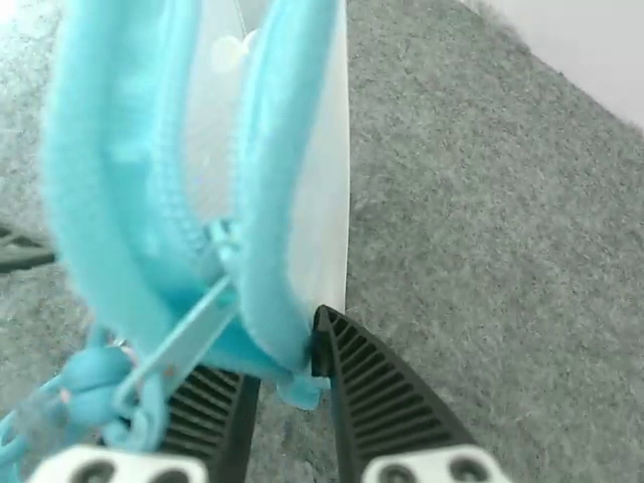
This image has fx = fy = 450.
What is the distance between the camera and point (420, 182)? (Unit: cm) 31
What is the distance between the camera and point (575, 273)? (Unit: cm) 30
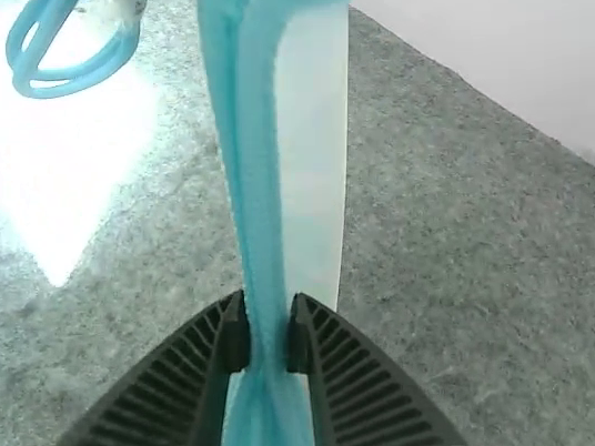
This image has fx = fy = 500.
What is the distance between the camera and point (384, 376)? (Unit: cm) 10
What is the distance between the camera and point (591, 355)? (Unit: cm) 27
